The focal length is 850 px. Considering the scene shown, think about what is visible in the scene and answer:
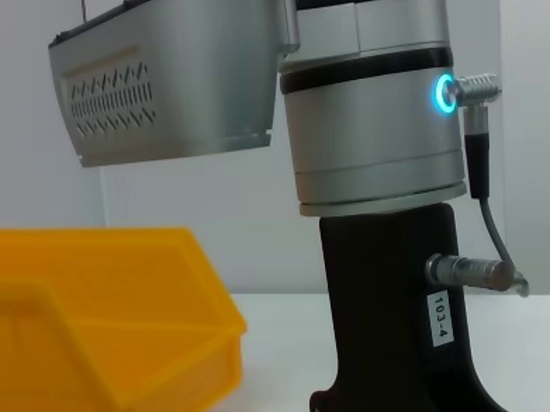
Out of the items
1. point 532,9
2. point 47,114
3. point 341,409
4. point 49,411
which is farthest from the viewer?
point 532,9

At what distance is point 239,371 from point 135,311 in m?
0.078

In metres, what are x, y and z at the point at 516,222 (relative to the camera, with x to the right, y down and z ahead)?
(0.679, 0.050, 2.483)

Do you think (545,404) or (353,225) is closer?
(353,225)

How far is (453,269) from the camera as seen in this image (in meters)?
0.268

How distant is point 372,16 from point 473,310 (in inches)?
20.51

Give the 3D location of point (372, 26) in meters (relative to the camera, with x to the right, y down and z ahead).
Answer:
(0.028, -0.053, 0.257)

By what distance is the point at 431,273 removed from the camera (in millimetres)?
272

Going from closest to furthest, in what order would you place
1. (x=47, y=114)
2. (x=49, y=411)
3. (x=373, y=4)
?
(x=373, y=4), (x=49, y=411), (x=47, y=114)

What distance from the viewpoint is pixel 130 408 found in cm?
39.7

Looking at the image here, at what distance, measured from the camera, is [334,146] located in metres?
0.266

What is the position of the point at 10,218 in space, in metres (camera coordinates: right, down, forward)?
(-0.234, 0.011, 0.747)

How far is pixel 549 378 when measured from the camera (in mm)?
563

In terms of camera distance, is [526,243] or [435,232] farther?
[526,243]

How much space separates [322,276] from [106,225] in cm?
23.7

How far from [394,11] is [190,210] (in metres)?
0.630

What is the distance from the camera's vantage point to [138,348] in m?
0.529

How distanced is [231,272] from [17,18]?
1.042ft

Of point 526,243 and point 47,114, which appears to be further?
point 526,243

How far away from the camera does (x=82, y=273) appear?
0.544 m

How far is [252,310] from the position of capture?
791 millimetres

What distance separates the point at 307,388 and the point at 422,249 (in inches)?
12.69

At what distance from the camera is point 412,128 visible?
0.263 metres
